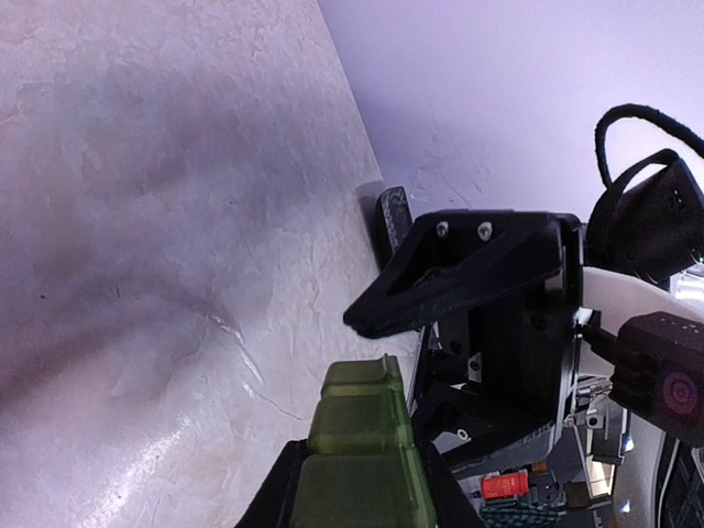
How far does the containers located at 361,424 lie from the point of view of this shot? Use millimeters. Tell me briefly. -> Around 84 millimeters.
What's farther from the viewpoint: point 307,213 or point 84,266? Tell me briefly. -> Looks like point 307,213.
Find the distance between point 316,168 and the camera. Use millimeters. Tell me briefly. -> Roughly 388 millimeters from the viewpoint.
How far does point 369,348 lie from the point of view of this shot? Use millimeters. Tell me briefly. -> Around 399 millimeters.
